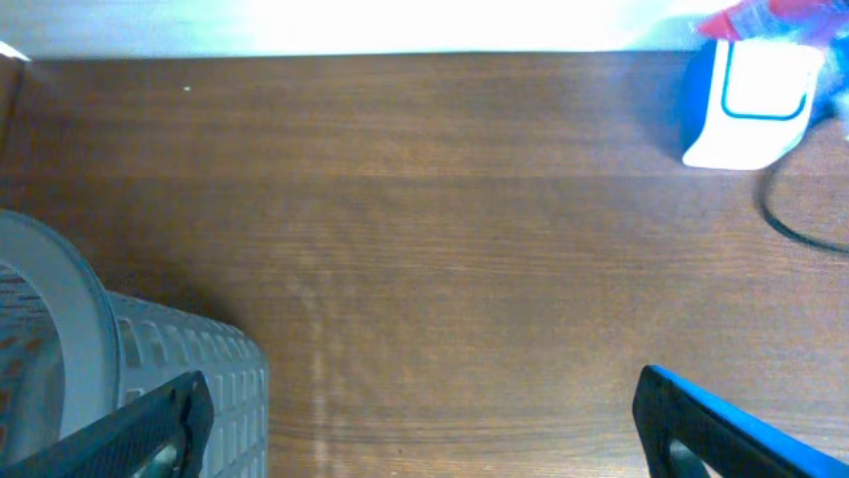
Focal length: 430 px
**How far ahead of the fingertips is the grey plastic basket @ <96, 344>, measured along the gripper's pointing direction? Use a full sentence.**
The remaining forward travel before the fingers are even with the grey plastic basket @ <96, 344> is 63 mm.

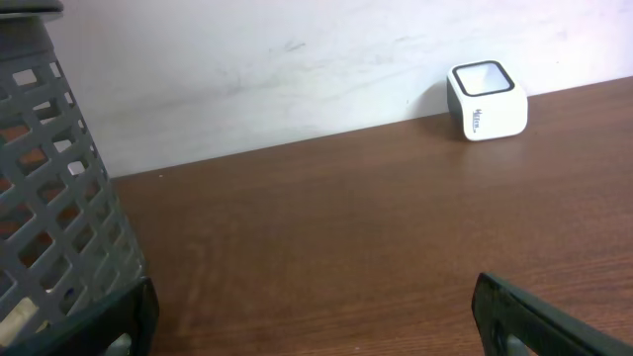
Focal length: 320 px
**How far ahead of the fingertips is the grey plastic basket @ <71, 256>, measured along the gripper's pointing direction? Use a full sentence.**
The remaining forward travel before the fingers are even with the grey plastic basket @ <71, 256> is 111 mm.

